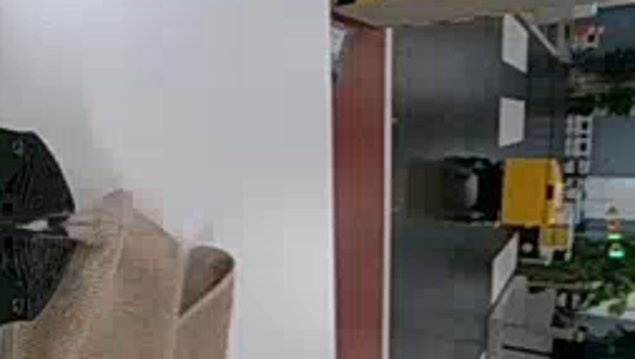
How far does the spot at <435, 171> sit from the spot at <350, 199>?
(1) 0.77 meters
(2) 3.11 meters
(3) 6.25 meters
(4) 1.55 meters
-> 4
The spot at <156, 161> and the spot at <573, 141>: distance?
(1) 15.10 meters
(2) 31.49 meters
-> 1
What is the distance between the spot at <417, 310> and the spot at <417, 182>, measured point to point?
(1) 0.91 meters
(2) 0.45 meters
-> 1
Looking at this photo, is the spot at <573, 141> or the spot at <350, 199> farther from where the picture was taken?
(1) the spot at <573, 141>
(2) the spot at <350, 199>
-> 1
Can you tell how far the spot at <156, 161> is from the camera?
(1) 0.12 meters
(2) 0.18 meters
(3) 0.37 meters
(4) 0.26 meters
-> 3
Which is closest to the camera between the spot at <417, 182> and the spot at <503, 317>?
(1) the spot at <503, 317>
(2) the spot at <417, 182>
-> 2
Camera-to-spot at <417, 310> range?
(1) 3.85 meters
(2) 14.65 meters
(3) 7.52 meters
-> 1
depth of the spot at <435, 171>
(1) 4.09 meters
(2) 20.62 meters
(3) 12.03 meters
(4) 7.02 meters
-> 1
